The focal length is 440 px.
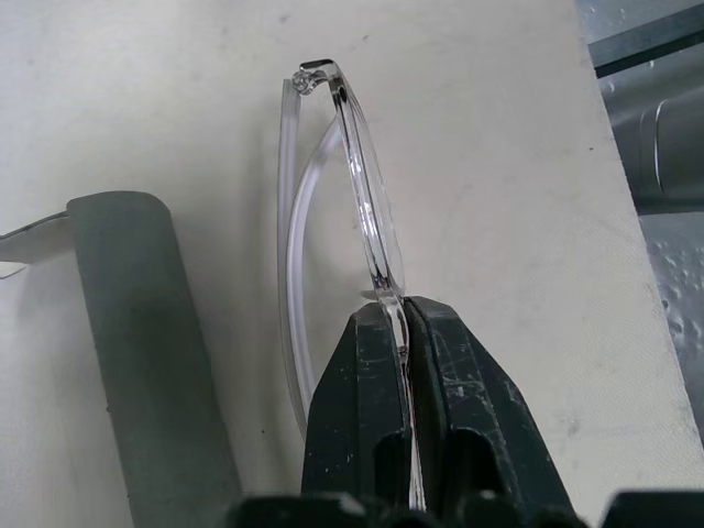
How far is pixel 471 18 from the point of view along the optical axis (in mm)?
132

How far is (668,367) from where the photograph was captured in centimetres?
11.4

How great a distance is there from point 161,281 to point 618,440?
5.15 inches

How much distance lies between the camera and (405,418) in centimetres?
6.3

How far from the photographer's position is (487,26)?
0.131m

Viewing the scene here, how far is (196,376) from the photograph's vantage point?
0.384 feet

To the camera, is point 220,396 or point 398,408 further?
point 220,396

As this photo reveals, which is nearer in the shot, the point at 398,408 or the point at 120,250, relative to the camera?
the point at 398,408

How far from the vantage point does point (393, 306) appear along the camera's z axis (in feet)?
0.316

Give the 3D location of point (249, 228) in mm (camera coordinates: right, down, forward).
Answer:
(-31, -12, 131)

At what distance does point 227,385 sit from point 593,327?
0.104 meters

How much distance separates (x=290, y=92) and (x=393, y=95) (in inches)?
1.28

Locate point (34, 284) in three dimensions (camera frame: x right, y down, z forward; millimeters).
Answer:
(-100, 5, 136)

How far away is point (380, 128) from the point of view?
0.425 feet

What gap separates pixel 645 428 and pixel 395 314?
0.078 m

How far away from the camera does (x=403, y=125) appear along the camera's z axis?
13.0 centimetres

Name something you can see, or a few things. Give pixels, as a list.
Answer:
- glasses (353, 177)

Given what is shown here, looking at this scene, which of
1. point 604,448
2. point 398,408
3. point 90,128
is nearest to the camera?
point 398,408
